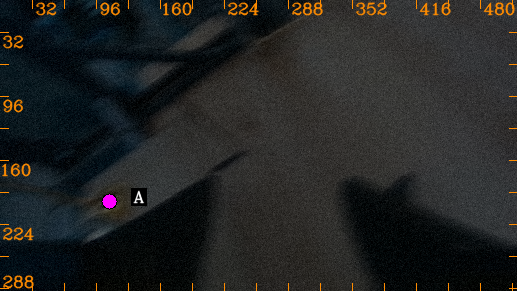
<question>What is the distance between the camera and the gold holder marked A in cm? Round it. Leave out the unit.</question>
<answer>33</answer>
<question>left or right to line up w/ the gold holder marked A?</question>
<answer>left</answer>
